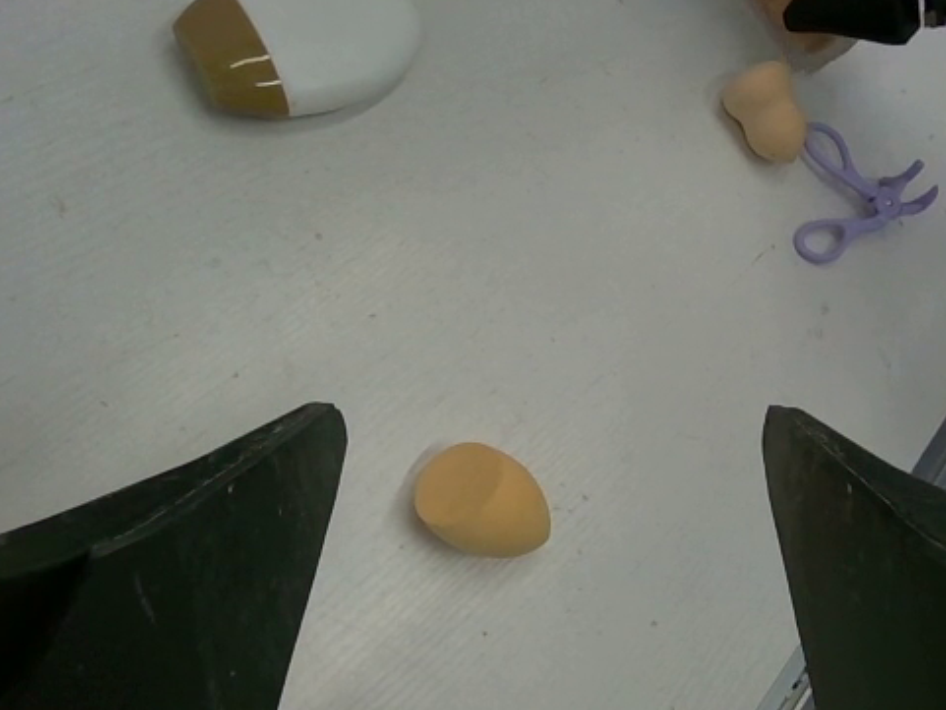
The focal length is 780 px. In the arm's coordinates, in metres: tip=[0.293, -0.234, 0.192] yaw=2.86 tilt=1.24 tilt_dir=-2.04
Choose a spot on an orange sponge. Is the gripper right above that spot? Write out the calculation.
Orange sponge: pixel (482, 500)
Going straight down, the gripper lands at: (347, 500)
Offset right in the picture ≈ 0.041 m
Offset up in the picture ≈ -0.001 m
Picture right, in the arm's axes = (cos(yaw), sin(yaw)) = (cos(2.86), sin(2.86)) = (-0.961, 0.278)
Picture up, in the arm's axes = (-sin(yaw), cos(yaw)) = (-0.278, -0.961)
Move = offset right × picture right + offset up × picture up = 0.041 × (-0.961, 0.278) + (-0.001) × (-0.278, -0.961) = (-0.039, 0.012) m
Goal = tip + move = (0.293, -0.234) + (-0.039, 0.012) = (0.254, -0.222) m
Distance to move = √((-0.039)² + 0.012²) = 0.041 m
Lined up (within 0.02 m)? 0.041 ≥ 0.02, so no
